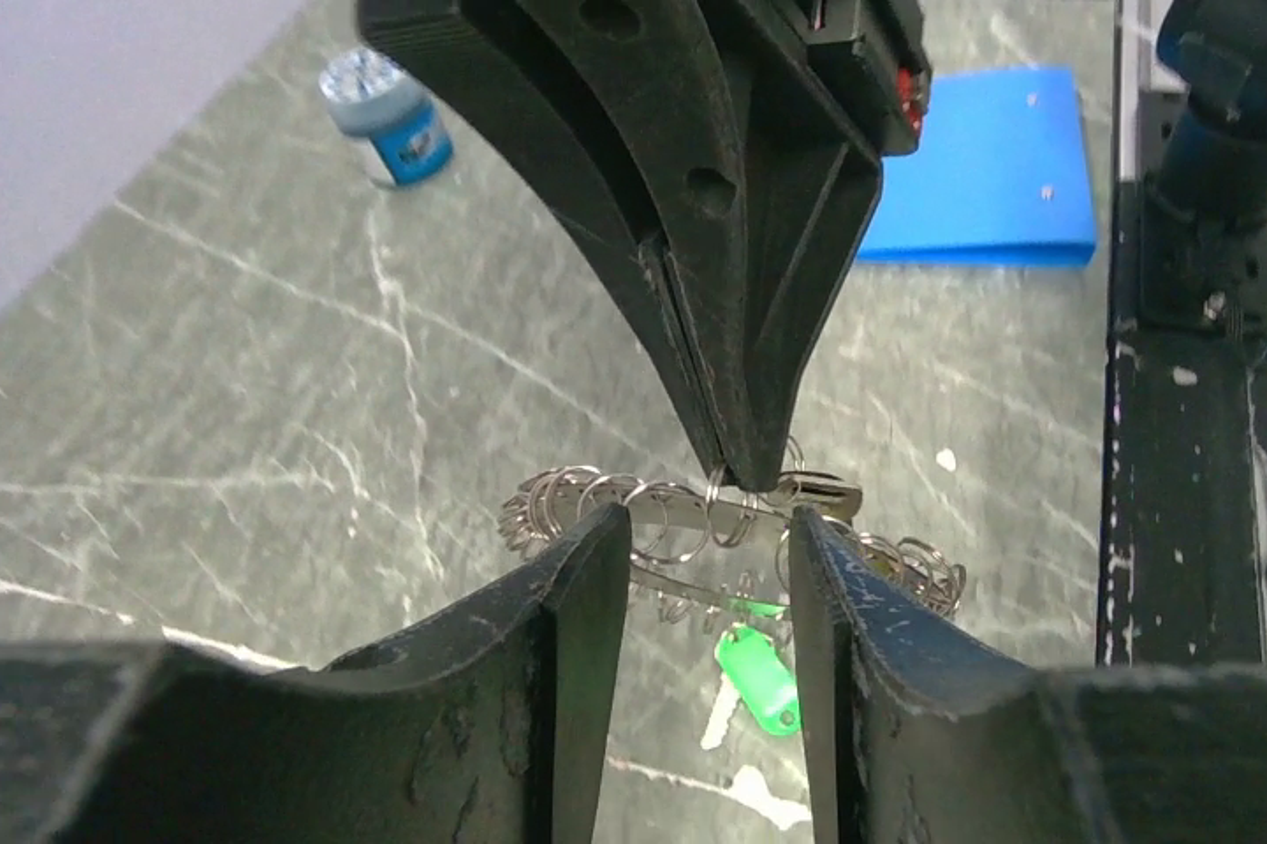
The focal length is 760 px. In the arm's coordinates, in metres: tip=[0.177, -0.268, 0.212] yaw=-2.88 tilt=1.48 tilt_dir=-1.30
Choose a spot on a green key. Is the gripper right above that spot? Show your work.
Green key: pixel (775, 707)
Going straight down, the gripper lands at: (784, 737)
Gap right in the image: about -0.003 m
Gap up in the image: about 0.010 m
Image right, in the arm's axes = (cos(yaw), sin(yaw)) = (cos(-2.88), sin(-2.88)) = (-0.966, -0.259)
Image up, in the arm's axes = (-sin(yaw), cos(yaw)) = (0.259, -0.966)
Move = gap right * image right + gap up * image up = -0.003 * (-0.966, -0.259) + 0.010 * (0.259, -0.966) = (0.005, -0.009) m
Target = tip + move = (0.177, -0.268) + (0.005, -0.009) = (0.182, -0.277) m
Distance to move = sqrt(0.005^2 + (-0.009)^2) = 0.010 m
Lined up (within 0.02 m)? 0.010 < 0.02, so yes
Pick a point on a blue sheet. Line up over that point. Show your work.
Blue sheet: pixel (986, 197)
Going straight down, the gripper lands at: (784, 737)
Gap right in the image: about 0.127 m
Gap up in the image: about 0.294 m
Image right, in the arm's axes = (cos(yaw), sin(yaw)) = (cos(-2.88), sin(-2.88)) = (-0.966, -0.259)
Image up, in the arm's axes = (-sin(yaw), cos(yaw)) = (0.259, -0.966)
Move = gap right * image right + gap up * image up = 0.127 * (-0.966, -0.259) + 0.294 * (0.259, -0.966) = (-0.047, -0.317) m
Target = tip + move = (0.177, -0.268) + (-0.047, -0.317) = (0.130, -0.585) m
Distance to move = sqrt((-0.047)^2 + (-0.317)^2) = 0.320 m
Lined up before moving (within 0.02 m)? 0.320 >= 0.02, so no
